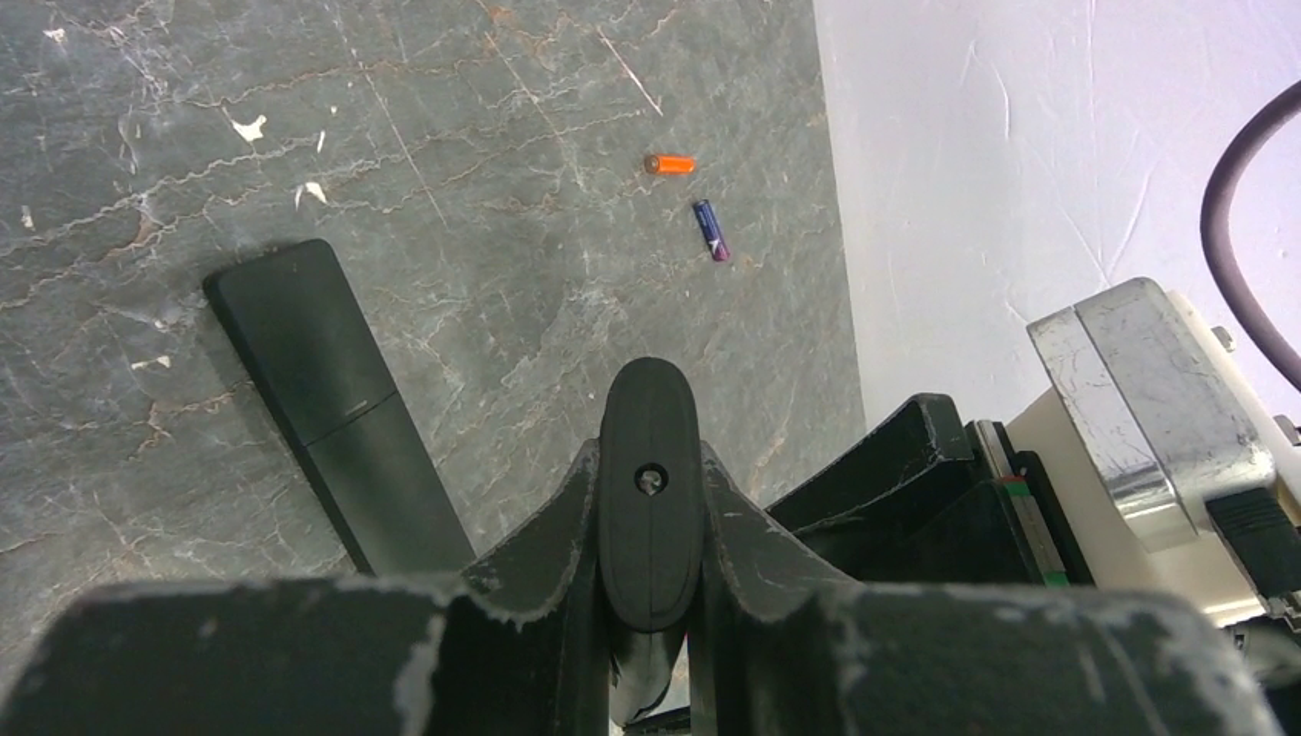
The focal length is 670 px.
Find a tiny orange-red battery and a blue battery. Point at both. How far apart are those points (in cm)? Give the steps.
Tiny orange-red battery: at (662, 164), depth ≈ 38.7 cm
Blue battery: at (706, 218), depth ≈ 43.8 cm
Difference across the image ≈ 3.5 cm
Depth difference = 43.8 - 38.7 = 5.1 cm
Total distance = √(difference across the image² + depth difference²) = √(3.5² + 5.1²) = 6.2 cm
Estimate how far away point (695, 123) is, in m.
0.442
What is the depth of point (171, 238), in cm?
18.3
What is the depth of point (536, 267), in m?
0.307
